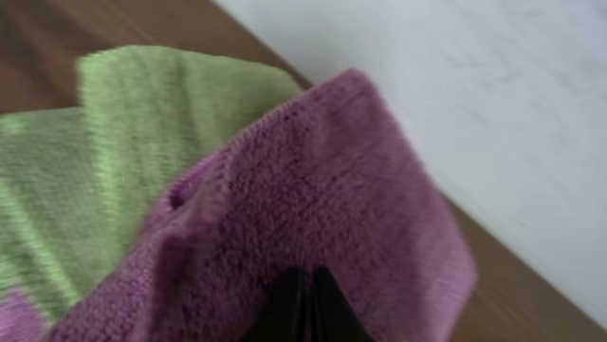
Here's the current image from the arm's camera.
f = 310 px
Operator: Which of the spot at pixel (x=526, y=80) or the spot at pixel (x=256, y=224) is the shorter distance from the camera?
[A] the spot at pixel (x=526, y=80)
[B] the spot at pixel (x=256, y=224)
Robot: [B] the spot at pixel (x=256, y=224)
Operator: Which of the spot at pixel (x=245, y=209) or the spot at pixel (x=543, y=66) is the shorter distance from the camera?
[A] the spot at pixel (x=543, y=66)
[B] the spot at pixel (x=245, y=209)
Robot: [B] the spot at pixel (x=245, y=209)
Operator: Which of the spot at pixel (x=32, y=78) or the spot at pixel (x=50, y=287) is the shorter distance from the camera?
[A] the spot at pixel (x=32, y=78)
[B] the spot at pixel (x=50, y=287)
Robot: [B] the spot at pixel (x=50, y=287)
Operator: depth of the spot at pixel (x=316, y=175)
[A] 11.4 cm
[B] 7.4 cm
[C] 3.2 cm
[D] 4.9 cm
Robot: [A] 11.4 cm
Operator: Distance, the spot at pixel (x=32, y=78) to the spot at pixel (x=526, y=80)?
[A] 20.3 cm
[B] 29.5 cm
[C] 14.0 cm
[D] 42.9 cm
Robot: [B] 29.5 cm
